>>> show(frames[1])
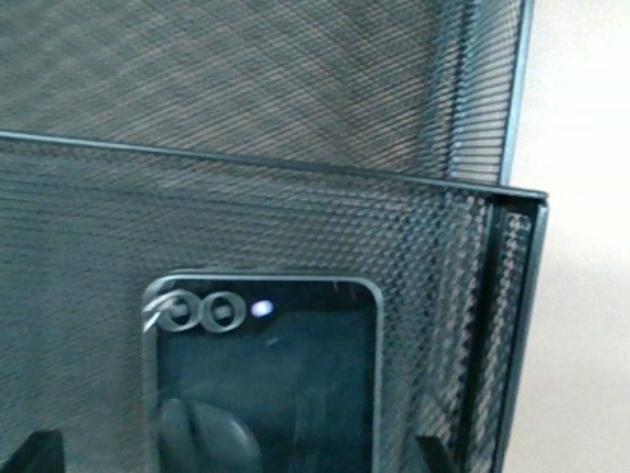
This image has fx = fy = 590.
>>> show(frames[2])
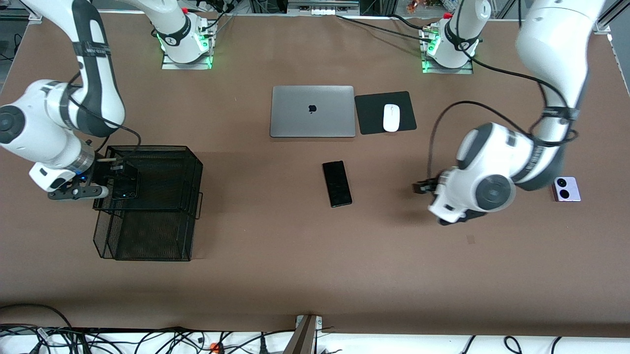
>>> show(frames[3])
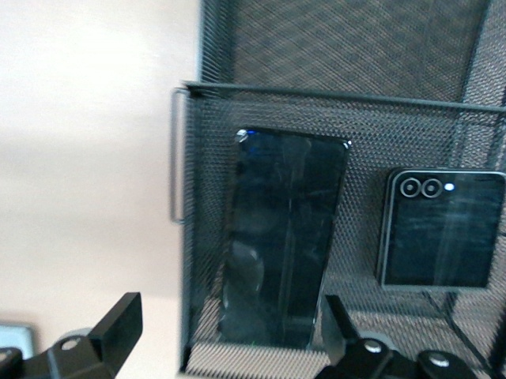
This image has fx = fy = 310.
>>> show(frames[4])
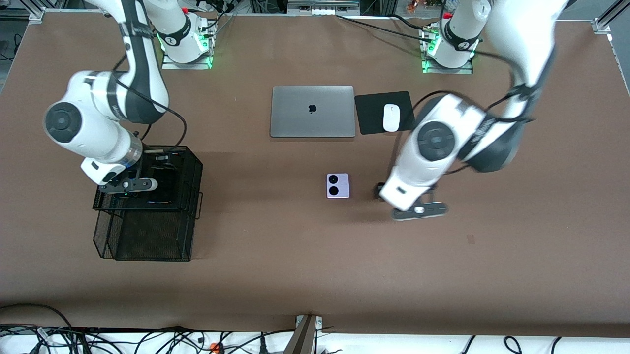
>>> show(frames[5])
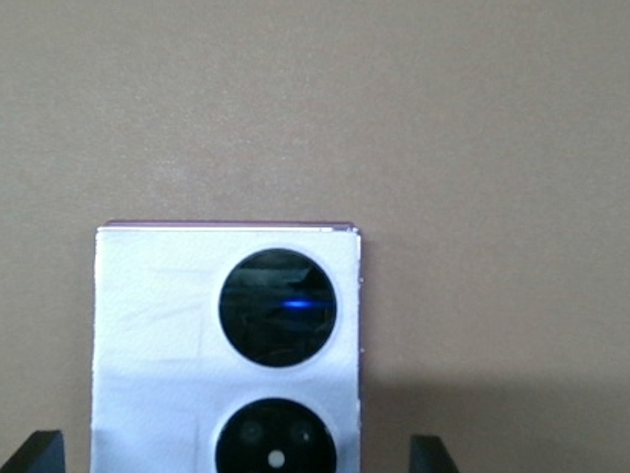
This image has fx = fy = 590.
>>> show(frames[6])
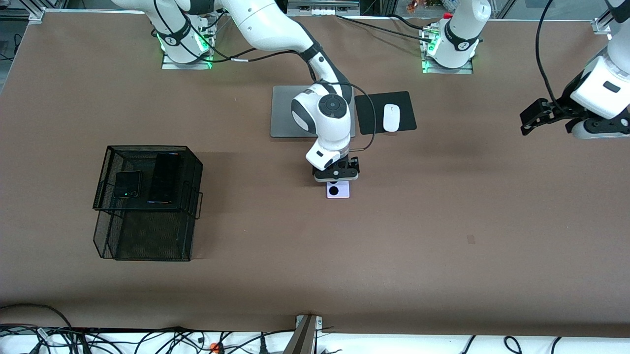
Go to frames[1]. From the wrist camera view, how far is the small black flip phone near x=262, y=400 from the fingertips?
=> 2.3 centimetres
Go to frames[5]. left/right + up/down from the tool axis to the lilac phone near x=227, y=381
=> left 0.3 centimetres and up 2.4 centimetres
